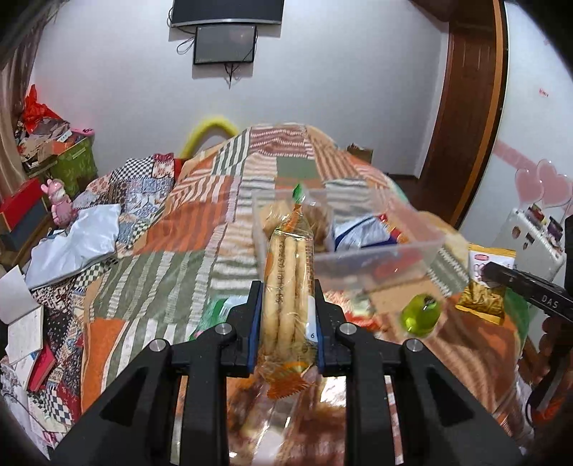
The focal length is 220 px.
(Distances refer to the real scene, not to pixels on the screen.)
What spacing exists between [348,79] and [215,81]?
3.354 feet

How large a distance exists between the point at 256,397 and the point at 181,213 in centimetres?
36.7

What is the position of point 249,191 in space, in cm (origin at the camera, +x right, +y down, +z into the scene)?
(-8.1, -8.5, 46.0)

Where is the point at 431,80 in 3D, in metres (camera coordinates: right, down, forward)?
(1.478, -1.553, 1.492)

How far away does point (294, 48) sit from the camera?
3.813 feet

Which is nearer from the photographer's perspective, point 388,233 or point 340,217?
point 388,233

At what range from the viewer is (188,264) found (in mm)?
283

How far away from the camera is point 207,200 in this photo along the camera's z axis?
42.9 centimetres

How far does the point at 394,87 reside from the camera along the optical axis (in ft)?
4.94

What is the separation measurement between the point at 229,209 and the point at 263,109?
1.29 metres

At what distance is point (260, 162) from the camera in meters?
0.56

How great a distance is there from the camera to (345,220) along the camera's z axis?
1.374 feet

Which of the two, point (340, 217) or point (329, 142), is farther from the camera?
point (329, 142)

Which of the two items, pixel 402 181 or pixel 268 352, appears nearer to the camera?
pixel 268 352

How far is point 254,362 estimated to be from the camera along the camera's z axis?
0.07 metres

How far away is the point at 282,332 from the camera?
82 millimetres

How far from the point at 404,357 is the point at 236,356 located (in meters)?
0.06

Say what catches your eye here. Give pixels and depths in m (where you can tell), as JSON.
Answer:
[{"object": "green jelly cup", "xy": [421, 315], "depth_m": 0.198}, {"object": "green packet", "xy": [214, 312], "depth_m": 0.210}, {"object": "clear plastic bin", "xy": [376, 258]}]
